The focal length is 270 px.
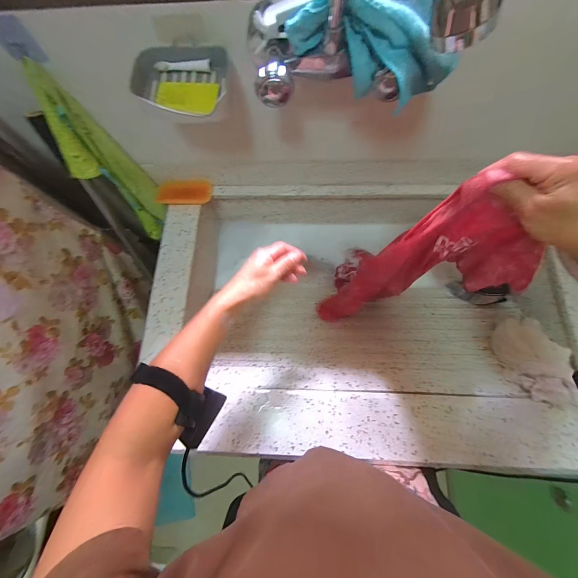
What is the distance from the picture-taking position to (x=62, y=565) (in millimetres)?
182

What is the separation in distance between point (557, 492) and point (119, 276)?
110.2 cm

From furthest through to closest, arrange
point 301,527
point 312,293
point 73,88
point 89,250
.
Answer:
point 312,293 → point 89,250 → point 73,88 → point 301,527

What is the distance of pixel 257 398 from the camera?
51.2cm

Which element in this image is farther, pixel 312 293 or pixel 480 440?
pixel 312 293

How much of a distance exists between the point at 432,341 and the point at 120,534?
595mm

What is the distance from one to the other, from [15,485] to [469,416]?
0.75 metres

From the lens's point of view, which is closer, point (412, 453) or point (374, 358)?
point (412, 453)

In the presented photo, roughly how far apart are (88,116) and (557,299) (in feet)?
3.12

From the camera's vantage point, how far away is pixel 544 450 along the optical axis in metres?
0.46

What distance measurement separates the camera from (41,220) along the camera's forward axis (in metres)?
0.47

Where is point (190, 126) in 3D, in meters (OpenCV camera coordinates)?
(-0.192, -0.315, 0.529)

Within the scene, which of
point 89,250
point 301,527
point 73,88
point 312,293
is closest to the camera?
point 301,527

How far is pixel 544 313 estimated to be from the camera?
582mm

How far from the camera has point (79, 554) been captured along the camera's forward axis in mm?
187

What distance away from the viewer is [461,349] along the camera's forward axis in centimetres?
57.7

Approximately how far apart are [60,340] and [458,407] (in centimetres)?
73.7

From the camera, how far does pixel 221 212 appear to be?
30.40 inches

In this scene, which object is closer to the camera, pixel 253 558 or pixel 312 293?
pixel 253 558

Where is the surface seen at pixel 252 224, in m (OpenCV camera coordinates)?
(-0.109, -0.193, 0.817)

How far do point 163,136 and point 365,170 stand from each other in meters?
0.43

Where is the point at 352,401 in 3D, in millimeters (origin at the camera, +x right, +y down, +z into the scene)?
(117, 208, 502)

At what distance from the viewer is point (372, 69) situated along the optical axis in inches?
12.72
